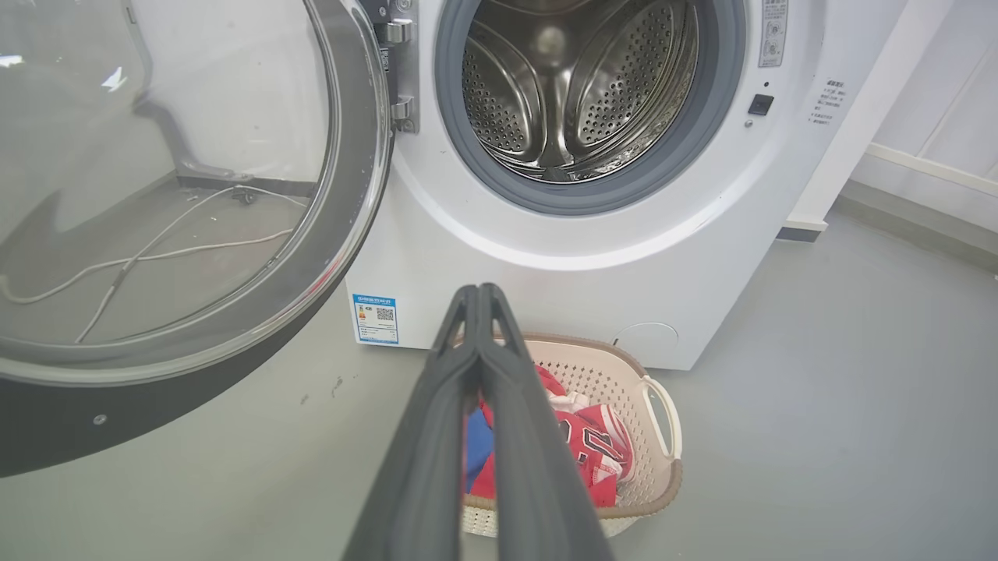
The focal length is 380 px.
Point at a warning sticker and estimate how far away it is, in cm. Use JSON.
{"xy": [372, 306], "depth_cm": 62.0}
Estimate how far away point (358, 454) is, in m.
0.551
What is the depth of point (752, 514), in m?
0.527
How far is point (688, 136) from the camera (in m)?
0.459
